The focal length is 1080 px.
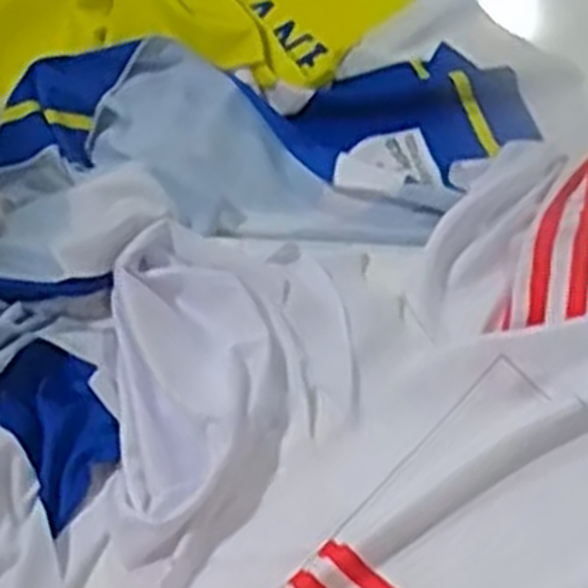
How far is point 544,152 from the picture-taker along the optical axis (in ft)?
2.489

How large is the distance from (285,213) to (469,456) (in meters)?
0.208

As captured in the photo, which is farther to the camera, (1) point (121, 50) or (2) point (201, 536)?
(1) point (121, 50)

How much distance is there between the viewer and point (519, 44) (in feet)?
2.678

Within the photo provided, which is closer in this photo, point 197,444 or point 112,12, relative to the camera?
point 197,444

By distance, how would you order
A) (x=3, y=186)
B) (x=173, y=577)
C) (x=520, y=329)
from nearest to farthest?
1. (x=173, y=577)
2. (x=520, y=329)
3. (x=3, y=186)

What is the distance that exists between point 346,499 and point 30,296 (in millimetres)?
241

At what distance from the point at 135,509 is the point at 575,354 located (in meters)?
0.288

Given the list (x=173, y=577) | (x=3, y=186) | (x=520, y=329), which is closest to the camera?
(x=173, y=577)

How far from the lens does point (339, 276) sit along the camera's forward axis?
2.400 ft

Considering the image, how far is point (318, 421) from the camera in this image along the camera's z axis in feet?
2.214

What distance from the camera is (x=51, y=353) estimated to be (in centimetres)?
69.6

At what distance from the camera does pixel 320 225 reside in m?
0.750

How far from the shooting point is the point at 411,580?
2.073 feet

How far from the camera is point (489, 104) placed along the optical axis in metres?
0.793

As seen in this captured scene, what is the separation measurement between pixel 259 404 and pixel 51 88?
29.3cm

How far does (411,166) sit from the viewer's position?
0.772m

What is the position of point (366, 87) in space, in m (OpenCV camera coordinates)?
(0.053, -0.154, 0.802)

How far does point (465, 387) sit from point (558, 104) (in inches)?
9.13

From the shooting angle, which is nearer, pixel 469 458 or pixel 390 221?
pixel 469 458

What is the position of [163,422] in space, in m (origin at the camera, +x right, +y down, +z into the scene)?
(-0.079, 0.078, 0.660)

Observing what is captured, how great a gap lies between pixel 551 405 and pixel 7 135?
42.4 cm

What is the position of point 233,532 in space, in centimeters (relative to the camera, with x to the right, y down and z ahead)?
(-3.6, 14.0, 64.7)
